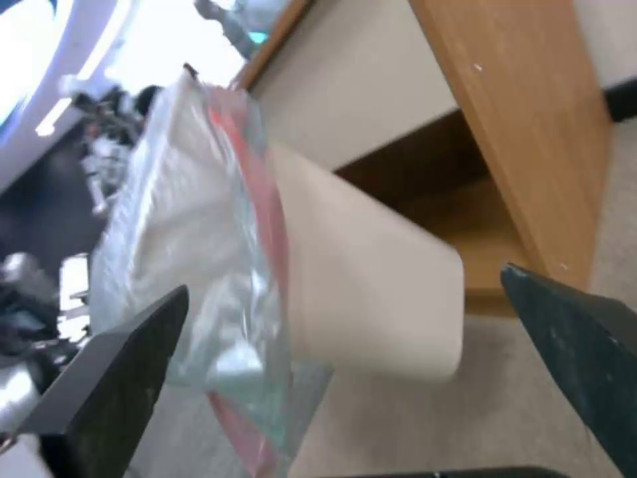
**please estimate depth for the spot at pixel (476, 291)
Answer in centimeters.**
46.3 cm

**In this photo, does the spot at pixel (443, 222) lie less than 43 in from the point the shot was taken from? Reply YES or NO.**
YES

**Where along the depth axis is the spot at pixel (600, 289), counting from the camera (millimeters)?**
423 mm

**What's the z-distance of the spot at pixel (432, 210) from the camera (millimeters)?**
631 mm

